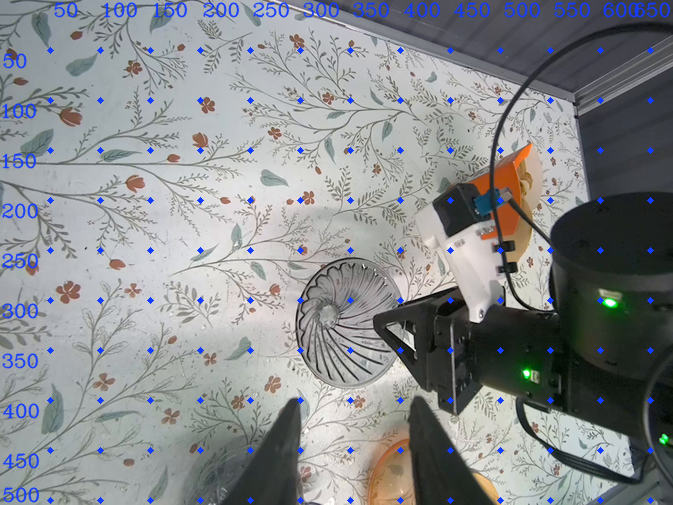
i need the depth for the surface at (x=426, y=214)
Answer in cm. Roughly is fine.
About 22 centimeters.
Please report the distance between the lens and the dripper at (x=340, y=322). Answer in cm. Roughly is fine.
The dripper at (x=340, y=322) sits about 32 centimeters away.
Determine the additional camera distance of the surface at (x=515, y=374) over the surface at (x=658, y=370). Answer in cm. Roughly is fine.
Around 6 centimeters, I think.
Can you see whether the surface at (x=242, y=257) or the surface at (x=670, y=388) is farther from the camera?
The surface at (x=242, y=257), I'd say.
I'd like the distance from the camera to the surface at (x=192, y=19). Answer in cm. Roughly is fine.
About 33 centimeters.
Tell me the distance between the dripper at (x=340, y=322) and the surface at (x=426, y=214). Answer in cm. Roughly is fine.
The distance is about 16 centimeters.
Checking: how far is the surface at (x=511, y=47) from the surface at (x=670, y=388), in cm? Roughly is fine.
58 centimeters or so.
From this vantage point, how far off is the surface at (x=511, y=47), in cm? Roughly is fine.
50 centimeters from the camera.
